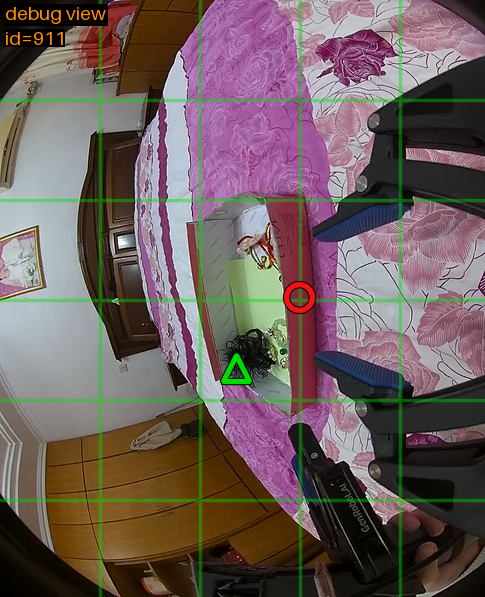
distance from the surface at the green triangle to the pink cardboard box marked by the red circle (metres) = 0.188
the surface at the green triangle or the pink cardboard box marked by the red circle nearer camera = pink cardboard box marked by the red circle
